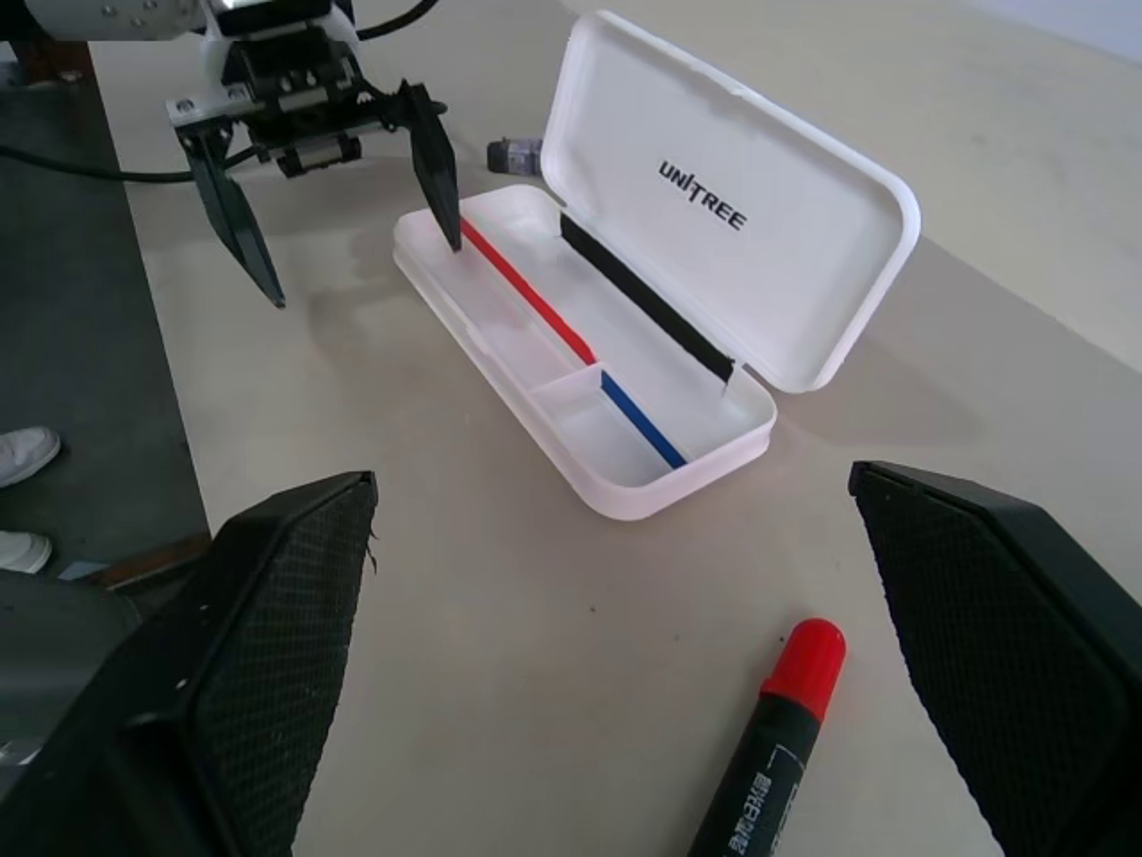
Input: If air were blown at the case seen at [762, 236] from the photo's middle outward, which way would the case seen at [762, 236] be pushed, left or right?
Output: right
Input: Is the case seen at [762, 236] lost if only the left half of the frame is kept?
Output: yes
